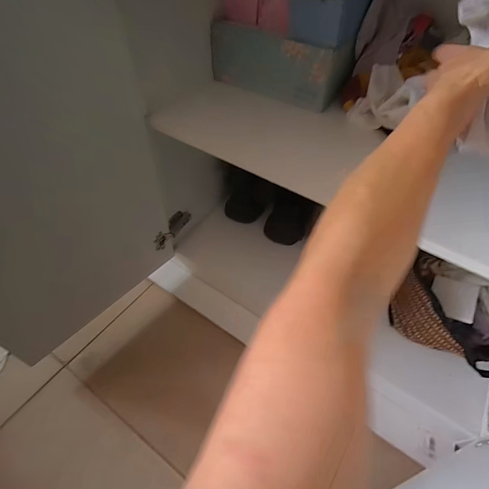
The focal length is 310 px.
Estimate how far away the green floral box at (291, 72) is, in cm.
61.3
